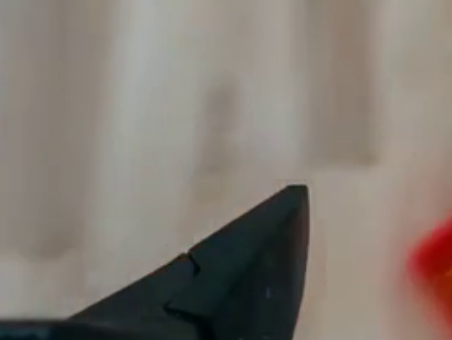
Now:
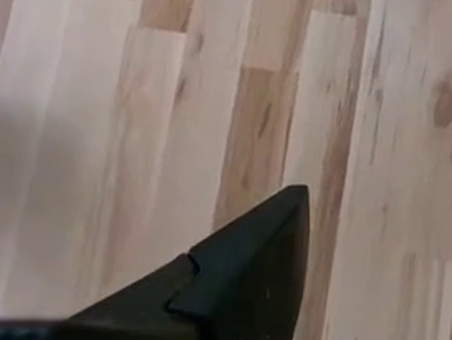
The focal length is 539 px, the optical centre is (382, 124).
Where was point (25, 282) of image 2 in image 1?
out of view
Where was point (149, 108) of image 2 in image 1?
out of view
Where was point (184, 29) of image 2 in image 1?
out of view
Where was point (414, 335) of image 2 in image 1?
out of view
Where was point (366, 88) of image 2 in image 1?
out of view
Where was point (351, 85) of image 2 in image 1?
out of view
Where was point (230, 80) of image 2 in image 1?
out of view
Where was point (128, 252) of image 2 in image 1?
out of view
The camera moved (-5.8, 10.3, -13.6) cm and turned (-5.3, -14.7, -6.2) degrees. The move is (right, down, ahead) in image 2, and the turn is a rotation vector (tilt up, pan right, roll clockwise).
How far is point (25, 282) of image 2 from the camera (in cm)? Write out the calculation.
Same point in image 1: out of view, so can't triangulate
Estimated depth: about 36.9 cm
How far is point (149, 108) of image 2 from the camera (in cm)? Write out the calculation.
Same point in image 1: out of view, so can't triangulate
Estimated depth: about 38.8 cm
